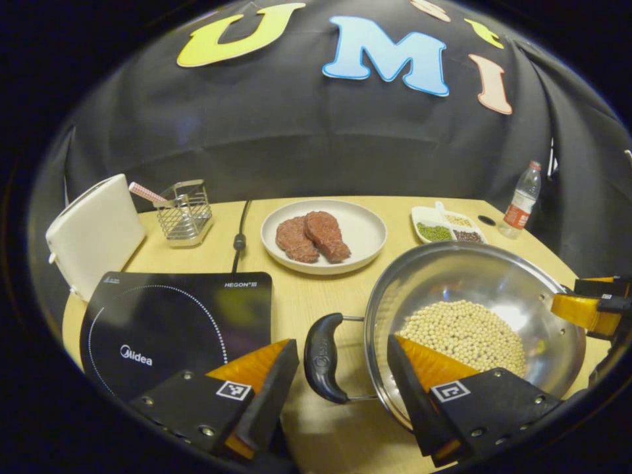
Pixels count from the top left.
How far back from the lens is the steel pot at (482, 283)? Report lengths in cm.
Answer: Roughly 20.7 centimeters
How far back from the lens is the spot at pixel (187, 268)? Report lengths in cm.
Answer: Roughly 30.3 centimeters
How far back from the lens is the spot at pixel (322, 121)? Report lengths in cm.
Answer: Roughly 44.7 centimeters
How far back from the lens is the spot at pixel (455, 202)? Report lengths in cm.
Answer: Roughly 53.4 centimeters
